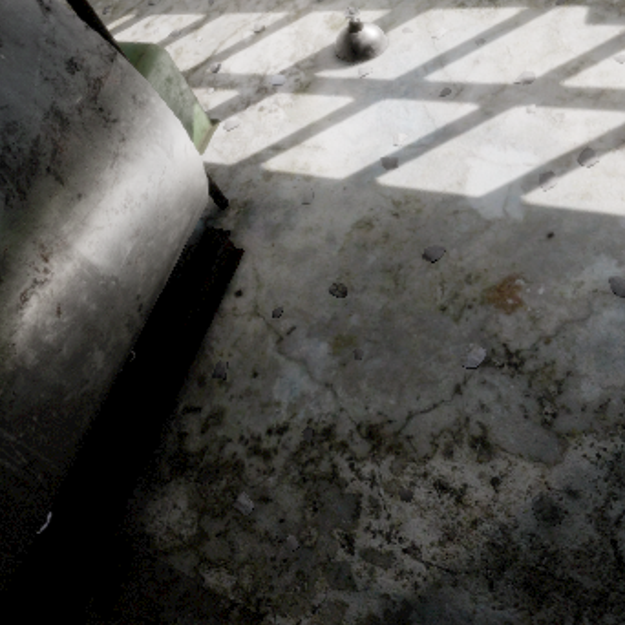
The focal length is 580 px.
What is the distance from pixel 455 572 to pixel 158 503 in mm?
2267

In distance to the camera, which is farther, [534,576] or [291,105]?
[291,105]

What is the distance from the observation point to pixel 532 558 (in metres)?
3.97

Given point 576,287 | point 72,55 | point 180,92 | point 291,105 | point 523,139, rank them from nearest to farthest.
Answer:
point 72,55 < point 576,287 < point 523,139 < point 180,92 < point 291,105

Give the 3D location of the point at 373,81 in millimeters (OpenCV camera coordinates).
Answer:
(648, -2493, 6051)

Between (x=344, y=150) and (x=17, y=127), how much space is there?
3.48m

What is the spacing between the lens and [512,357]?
449 cm

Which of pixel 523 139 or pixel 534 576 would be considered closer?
pixel 534 576

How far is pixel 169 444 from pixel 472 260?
2.94 m

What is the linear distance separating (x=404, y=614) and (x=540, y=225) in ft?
9.90

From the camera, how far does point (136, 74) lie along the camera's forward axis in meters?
3.41

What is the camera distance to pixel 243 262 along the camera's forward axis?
5.54 m

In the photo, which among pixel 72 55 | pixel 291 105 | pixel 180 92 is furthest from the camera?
pixel 291 105

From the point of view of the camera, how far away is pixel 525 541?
4.01 meters

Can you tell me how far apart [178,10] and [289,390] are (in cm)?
592

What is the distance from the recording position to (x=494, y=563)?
13.2 ft

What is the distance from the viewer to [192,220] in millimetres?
4516

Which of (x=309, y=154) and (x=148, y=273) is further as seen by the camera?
(x=309, y=154)

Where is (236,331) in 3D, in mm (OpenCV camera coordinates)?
(-690, 145, 5245)

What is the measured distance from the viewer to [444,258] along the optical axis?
16.3 ft

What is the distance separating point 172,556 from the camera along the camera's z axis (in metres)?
4.60

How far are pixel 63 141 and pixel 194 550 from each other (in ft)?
10.2

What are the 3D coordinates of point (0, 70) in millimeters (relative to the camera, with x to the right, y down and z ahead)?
(-1656, -1285, 2859)
